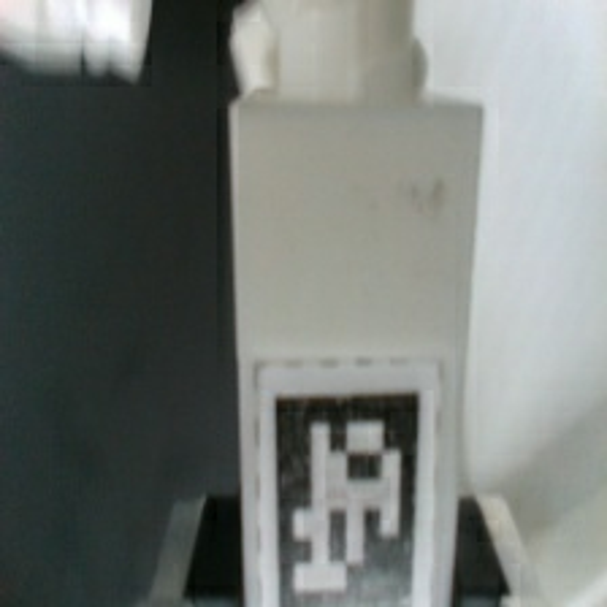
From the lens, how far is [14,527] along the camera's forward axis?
18.8cm

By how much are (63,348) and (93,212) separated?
3.6cm

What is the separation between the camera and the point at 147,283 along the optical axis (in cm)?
17.6

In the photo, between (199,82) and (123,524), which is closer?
(199,82)

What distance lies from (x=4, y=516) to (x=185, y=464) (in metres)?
0.080

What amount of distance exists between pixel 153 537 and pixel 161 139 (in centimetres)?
9.9

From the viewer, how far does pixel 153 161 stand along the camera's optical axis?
0.170 m

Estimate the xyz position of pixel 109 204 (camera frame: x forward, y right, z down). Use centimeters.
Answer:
(17.1, -7.9, -2.1)

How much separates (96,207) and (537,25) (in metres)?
0.177

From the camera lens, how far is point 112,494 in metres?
0.190

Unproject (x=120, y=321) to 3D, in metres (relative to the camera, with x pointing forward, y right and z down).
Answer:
(0.178, -0.078, 0.005)

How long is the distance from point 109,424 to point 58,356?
2.6 centimetres

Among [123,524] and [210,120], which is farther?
[123,524]

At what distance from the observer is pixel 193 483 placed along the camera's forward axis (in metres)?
0.190

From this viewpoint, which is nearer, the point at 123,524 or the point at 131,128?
the point at 131,128

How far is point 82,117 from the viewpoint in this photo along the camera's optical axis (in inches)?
6.57

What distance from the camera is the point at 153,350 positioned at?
0.180 m

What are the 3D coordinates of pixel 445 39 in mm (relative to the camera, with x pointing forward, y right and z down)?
(163, 52, -56)

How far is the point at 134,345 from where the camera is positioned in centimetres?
18.0

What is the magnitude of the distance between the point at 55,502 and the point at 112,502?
25 millimetres

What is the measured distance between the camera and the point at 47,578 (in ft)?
0.639
